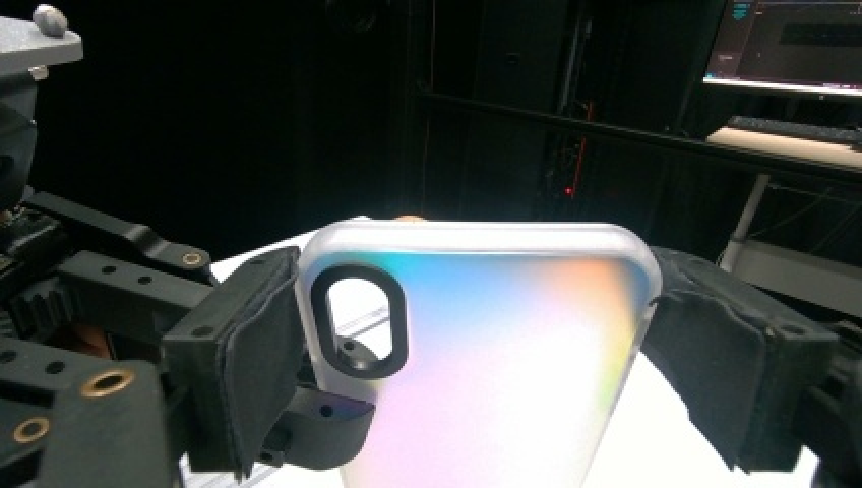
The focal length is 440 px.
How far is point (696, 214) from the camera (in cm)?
149.3
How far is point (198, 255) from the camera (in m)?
0.139
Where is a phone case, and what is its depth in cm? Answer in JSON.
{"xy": [515, 299], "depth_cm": 8.3}
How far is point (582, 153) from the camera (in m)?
1.827
